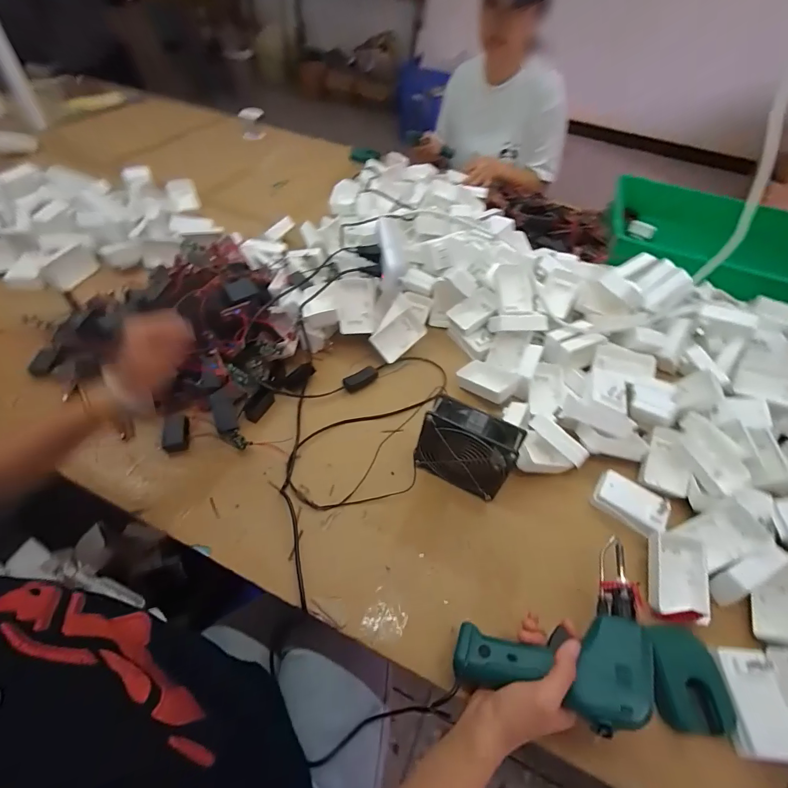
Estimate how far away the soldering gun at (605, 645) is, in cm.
38.5
